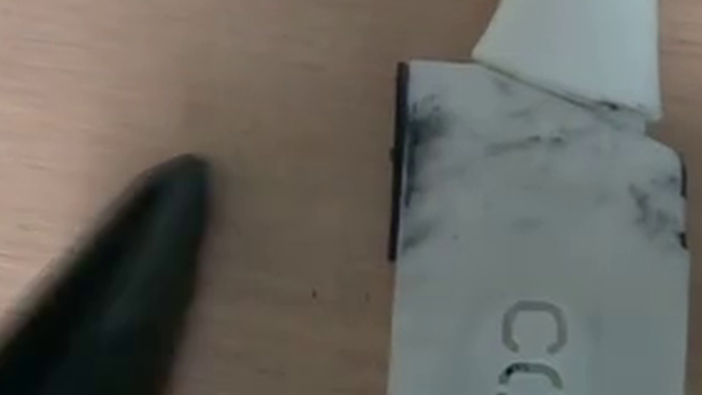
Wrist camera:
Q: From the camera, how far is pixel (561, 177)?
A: 10.6 cm
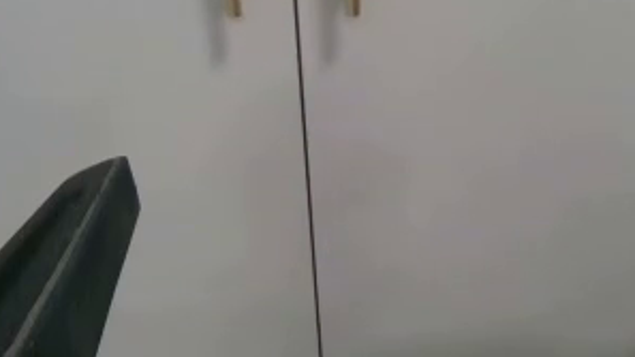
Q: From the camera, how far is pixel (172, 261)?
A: 65.0 cm
